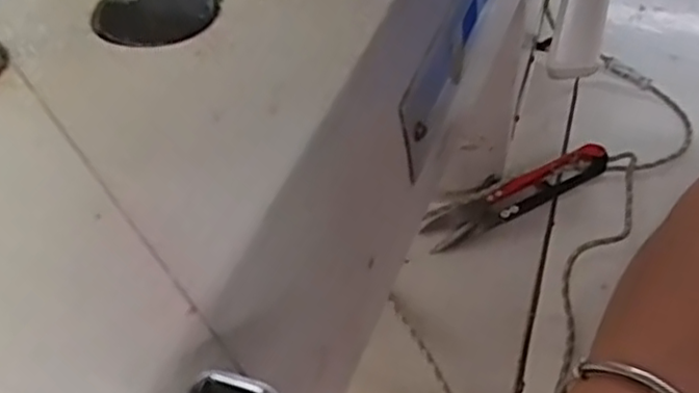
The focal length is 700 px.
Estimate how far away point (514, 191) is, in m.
0.356
